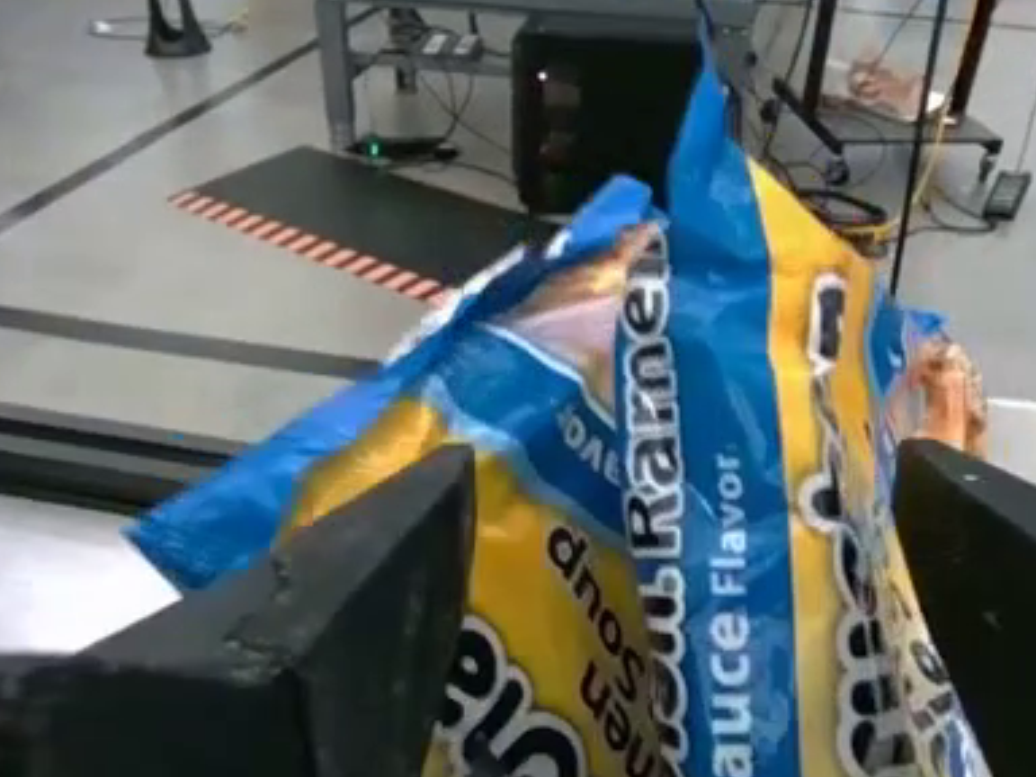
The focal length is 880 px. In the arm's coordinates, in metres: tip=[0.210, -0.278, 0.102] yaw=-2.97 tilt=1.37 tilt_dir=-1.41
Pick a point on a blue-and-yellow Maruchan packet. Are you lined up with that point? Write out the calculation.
Blue-and-yellow Maruchan packet: at (805, 708)
Going straight down, the gripper lands at: (681, 475)
Offset right in the image ≈ 0.013 m
Offset up in the image ≈ -0.026 m
Image right, in the arm's axes = (cos(yaw), sin(yaw)) = (cos(-2.97), sin(-2.97)) = (-0.985, -0.171)
Image up, in the arm's axes = (-sin(yaw), cos(yaw)) = (0.171, -0.985)
Move = offset right × image right + offset up × image up = 0.013 × (-0.985, -0.171) + (-0.026) × (0.171, -0.985) = (-0.017, 0.023) m
Goal = tip + move = (0.210, -0.278) + (-0.017, 0.023) = (0.193, -0.255) m
Distance to move = √((-0.017)² + 0.023²) = 0.029 m
Lined up (within 0.02 m)? 0.029 ≥ 0.02, so no
